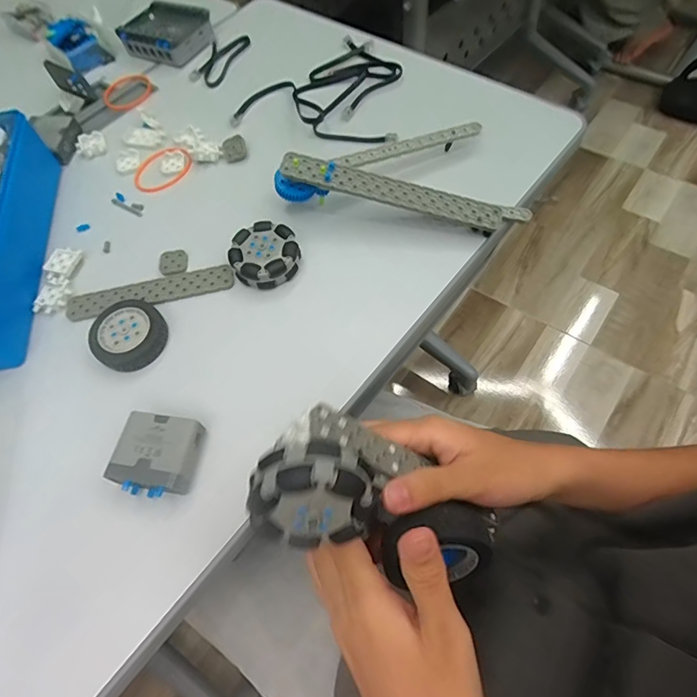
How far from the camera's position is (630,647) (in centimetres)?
24.2

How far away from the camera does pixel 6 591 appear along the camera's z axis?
0.319 metres

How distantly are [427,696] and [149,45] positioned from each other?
71.2cm

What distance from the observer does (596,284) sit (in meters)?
1.096

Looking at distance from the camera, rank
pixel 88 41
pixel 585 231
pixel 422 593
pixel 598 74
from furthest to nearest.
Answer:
pixel 598 74
pixel 585 231
pixel 88 41
pixel 422 593

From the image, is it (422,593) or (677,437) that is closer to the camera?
(422,593)

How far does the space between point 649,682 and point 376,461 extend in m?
0.163

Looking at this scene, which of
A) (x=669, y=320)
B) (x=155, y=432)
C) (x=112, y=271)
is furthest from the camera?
(x=669, y=320)

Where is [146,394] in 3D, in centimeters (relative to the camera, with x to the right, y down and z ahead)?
(-16.8, 3.8, 38.9)

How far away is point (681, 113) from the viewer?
1.286 m

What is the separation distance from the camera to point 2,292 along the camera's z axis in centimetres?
39.3

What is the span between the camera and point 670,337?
103.3cm

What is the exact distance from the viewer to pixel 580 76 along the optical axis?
4.235 feet

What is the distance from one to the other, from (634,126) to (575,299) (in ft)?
2.037

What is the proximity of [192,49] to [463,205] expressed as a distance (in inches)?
16.59

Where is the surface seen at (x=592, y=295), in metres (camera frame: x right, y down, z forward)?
(0.566, -0.123, 1.086)

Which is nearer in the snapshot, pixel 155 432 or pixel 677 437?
pixel 155 432

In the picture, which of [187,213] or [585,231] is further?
[585,231]

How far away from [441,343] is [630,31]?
1.283 m

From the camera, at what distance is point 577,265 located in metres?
1.128

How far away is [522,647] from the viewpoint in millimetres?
319

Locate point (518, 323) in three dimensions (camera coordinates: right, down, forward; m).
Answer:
(0.397, -0.058, 1.094)

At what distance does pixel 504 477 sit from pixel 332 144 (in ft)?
1.306
